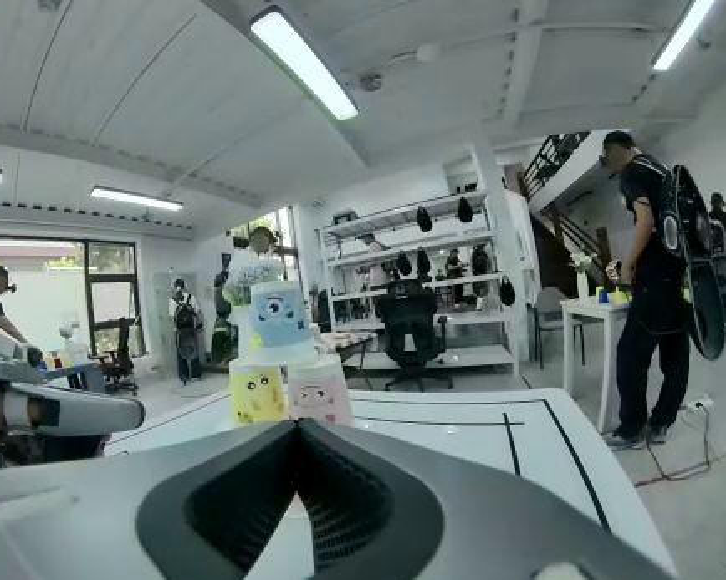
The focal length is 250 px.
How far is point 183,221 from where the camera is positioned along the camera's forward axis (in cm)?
406.4

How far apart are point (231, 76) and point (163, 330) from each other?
148.77 inches

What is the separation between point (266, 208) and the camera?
399.3cm

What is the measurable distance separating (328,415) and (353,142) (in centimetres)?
332.4

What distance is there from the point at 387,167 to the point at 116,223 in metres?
4.56

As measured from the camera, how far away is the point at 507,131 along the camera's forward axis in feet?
9.24

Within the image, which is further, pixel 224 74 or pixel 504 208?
pixel 504 208

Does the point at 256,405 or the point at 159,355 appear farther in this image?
the point at 159,355

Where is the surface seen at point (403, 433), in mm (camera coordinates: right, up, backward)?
(73, -227, -379)

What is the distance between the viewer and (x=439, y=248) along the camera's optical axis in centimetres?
281.3

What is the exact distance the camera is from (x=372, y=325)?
292.2 cm

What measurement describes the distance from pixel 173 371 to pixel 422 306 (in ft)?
13.17

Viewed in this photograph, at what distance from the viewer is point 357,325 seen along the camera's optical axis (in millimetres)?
3103

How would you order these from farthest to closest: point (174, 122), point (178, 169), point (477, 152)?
point (477, 152) → point (178, 169) → point (174, 122)

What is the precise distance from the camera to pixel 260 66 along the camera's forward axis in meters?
1.52

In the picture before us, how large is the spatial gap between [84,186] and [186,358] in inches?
115.60

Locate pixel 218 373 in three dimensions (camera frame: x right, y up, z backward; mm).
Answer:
(-2304, -1385, -3528)

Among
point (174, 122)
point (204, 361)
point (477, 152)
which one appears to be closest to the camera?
point (174, 122)

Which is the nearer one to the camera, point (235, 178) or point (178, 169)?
point (178, 169)

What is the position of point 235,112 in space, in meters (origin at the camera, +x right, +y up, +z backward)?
(-1.138, 1.740, -1.936)

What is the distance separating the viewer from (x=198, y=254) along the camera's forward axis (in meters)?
4.77

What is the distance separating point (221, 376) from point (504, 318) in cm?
388.2

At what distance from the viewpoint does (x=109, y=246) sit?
3.08 m
